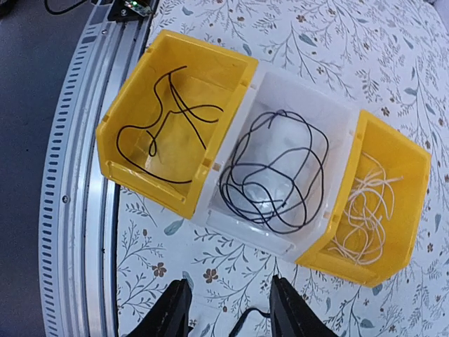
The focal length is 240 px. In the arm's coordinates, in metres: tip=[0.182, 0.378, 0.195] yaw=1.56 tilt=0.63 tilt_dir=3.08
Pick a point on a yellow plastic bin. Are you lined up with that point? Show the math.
Yellow plastic bin: at (404, 159)
Where the gripper would land, going straight down: (222, 240)
Gap right in the image ≈ 0.230 m
Gap up in the image ≈ 0.082 m
Image right, in the arm's axes = (cos(yaw), sin(yaw)) = (cos(1.56), sin(1.56)) = (0.011, 1.000)
Image up, in the arm's axes = (-sin(yaw), cos(yaw)) = (-1.000, 0.011)
Move = gap right × image right + gap up × image up = 0.230 × (0.011, 1.000) + 0.082 × (-1.000, 0.011) = (-0.079, 0.231) m
Goal = tip + move = (0.182, 0.378) + (-0.079, 0.231) = (0.103, 0.609) m
Distance to move = √((-0.079)² + 0.231²) = 0.244 m
Lined up (within 0.02 m)? 0.244 ≥ 0.02, so no
